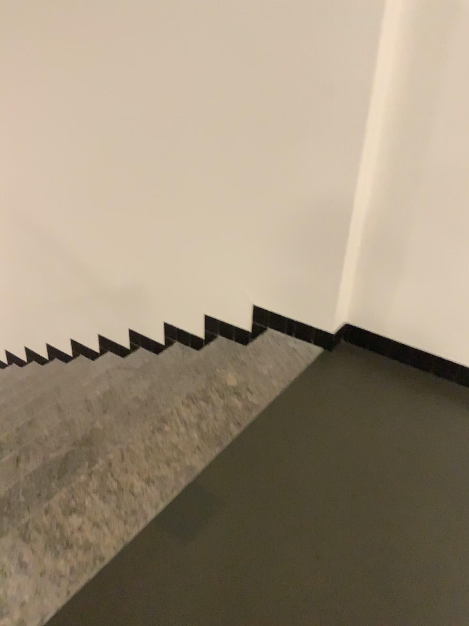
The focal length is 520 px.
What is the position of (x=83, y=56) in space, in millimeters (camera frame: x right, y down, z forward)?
(-751, -1247, 2602)

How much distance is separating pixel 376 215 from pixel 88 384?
1788 mm

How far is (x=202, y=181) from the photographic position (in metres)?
2.48

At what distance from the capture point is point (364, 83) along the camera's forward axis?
1.90 metres

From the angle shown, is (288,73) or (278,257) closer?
(288,73)

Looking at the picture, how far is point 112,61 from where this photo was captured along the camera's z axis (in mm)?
2504

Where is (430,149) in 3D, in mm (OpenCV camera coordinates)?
(730, -583, 1937)

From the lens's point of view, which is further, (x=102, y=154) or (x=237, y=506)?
(x=102, y=154)

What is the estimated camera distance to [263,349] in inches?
95.1

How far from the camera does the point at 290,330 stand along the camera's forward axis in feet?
8.30

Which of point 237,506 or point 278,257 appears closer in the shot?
point 237,506

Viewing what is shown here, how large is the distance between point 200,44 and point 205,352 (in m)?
1.37

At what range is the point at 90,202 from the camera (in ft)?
9.89

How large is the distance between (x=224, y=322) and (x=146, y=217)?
70 centimetres

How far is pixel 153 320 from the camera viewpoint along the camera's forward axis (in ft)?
10.2

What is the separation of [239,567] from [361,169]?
1.53m

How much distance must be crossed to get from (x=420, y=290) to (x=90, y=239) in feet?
6.36

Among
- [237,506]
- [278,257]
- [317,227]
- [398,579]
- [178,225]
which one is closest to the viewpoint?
[398,579]

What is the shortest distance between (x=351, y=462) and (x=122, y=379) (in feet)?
4.53

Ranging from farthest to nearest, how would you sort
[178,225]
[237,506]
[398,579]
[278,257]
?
[178,225] > [278,257] > [237,506] > [398,579]

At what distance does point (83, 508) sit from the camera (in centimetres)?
160

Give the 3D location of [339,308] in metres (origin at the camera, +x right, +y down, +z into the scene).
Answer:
(0.48, 0.01, 2.38)

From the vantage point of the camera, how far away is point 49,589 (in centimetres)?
138
